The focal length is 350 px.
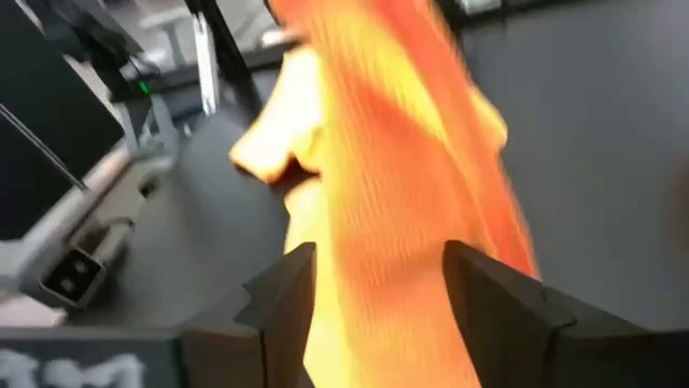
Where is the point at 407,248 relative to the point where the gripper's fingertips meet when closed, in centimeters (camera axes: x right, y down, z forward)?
(0.9, -0.2, 0.3)

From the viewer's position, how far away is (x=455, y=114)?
0.104m

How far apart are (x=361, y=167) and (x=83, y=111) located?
2.911 metres

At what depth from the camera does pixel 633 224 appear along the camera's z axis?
23.1 cm

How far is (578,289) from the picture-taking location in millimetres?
212

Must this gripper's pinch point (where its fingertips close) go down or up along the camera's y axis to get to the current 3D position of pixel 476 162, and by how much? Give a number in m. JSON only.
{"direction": "up", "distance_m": 0.029}

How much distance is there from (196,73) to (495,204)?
0.653 metres

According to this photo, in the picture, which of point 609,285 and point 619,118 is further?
point 619,118

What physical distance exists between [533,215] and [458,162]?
7.39 inches

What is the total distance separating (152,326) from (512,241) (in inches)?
11.16

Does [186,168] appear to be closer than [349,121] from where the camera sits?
No

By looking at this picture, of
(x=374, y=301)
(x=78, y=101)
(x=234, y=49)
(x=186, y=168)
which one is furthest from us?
(x=78, y=101)

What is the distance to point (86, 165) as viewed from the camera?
231.2 cm

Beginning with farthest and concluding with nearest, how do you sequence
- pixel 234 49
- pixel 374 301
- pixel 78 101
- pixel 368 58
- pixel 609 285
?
pixel 78 101 → pixel 234 49 → pixel 609 285 → pixel 374 301 → pixel 368 58

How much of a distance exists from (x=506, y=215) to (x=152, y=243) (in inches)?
13.58

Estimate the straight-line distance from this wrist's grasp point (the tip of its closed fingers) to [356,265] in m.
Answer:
0.009

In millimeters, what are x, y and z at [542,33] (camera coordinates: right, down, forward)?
(249, -205, 435)

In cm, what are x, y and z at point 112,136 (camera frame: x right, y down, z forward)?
(-170.1, -43.6, 251.9)

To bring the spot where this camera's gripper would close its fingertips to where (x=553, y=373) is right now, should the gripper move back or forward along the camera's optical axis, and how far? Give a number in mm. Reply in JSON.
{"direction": "back", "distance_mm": 51}

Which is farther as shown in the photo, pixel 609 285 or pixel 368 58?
pixel 609 285

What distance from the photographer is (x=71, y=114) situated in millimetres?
2259

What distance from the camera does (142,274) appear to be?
32.2cm

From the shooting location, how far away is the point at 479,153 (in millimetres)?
107

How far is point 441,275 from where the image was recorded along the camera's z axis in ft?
0.374

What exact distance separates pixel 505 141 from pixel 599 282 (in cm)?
14.7

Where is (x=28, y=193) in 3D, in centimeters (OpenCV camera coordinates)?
(-184.1, -1.5, 200.0)

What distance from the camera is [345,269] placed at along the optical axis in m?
0.115
